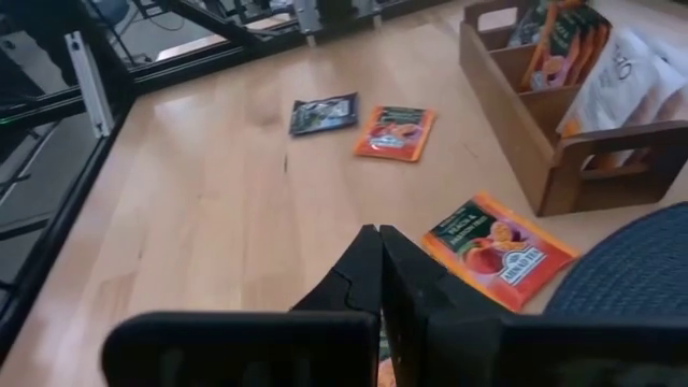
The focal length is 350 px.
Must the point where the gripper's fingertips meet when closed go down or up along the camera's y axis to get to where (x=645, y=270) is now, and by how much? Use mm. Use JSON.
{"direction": "down", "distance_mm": 27}

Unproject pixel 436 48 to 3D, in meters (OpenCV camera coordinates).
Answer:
(0.122, -0.184, 0.448)

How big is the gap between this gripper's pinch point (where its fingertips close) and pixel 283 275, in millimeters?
159

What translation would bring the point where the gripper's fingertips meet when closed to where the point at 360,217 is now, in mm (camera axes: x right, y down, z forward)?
(4, 2, 168)

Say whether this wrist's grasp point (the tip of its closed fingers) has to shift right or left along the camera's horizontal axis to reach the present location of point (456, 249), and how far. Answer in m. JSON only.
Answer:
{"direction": "right", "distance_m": 0.067}

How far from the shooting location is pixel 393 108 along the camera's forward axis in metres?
0.367

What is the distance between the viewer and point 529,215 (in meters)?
0.245

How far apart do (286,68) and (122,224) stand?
0.302 m

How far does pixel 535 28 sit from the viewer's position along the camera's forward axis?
1.066ft

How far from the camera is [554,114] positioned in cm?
27.3

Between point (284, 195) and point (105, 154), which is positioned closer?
point (284, 195)

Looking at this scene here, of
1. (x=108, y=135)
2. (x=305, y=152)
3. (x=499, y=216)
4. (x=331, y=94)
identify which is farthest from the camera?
(x=108, y=135)

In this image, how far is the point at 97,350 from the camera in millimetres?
241

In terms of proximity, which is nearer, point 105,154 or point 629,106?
point 629,106

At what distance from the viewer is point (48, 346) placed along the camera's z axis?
253 mm

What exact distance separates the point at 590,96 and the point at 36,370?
1.430 feet

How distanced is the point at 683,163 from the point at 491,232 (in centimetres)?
11.4

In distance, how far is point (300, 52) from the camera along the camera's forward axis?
0.537 metres

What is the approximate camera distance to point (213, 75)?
1.796 feet

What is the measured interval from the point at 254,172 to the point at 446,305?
0.307 metres

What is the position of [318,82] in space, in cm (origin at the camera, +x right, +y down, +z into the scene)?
(-3.0, -14.3, 45.5)

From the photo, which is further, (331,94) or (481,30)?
(331,94)

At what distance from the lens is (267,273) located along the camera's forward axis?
258 mm

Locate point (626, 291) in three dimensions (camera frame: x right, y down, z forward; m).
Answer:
(0.159, 0.056, 0.193)

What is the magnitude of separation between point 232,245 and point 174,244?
2.24 inches

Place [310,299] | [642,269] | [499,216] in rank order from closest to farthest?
[310,299], [642,269], [499,216]

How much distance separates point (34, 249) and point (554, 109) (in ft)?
1.578
